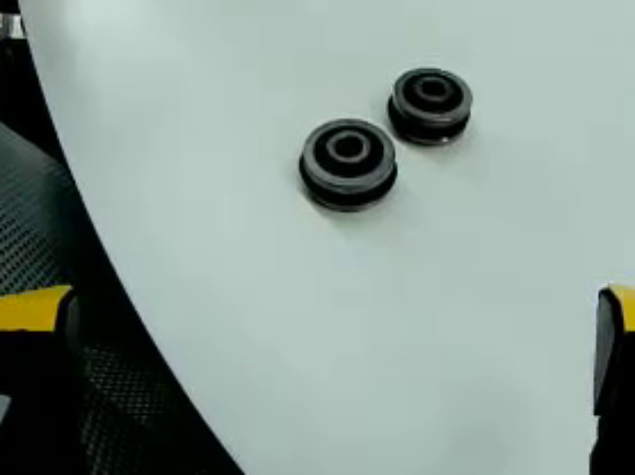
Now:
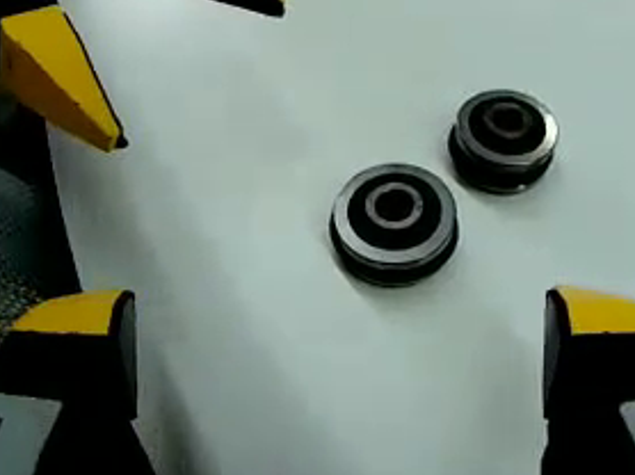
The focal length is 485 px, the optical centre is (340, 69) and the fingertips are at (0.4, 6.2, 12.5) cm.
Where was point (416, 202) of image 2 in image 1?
[366, 144]
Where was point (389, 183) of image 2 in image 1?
[345, 132]
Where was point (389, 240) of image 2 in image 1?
[345, 171]
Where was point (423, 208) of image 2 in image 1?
[371, 149]
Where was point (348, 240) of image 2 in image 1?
[313, 170]
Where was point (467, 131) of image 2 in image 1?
[401, 96]
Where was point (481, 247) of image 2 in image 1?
[415, 183]
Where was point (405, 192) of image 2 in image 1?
[357, 138]
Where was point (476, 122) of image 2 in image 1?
[408, 89]
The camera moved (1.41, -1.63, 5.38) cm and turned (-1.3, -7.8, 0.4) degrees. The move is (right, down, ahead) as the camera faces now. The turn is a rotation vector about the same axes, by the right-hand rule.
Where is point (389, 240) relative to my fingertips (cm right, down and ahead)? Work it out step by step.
Match in image 1: (345, 171)
Lens distortion: too large to triangulate
Depth ≈ 14.6 cm
Right of the camera ≈ 1.6 cm
Down from the camera ≈ 5.4 cm
Offset = (right, down, depth) − fingertips = (1.6, 5.4, 14.6) − (0.4, 6.2, 12.5) = (1.2, -0.8, 2.1) cm
Is that point where the fingertips would close? no
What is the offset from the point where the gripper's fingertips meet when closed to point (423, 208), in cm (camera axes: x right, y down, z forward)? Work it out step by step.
Match in image 1: (371, 149)
Lens distortion: too large to triangulate
Depth ≈ 15.4 cm
Right of the camera ≈ 2.8 cm
Down from the camera ≈ 4.6 cm
Offset = (right, down, depth) − fingertips = (2.8, 4.6, 15.4) − (0.4, 6.2, 12.5) = (2.4, -1.6, 2.9) cm
Is that point where the fingertips would close? no
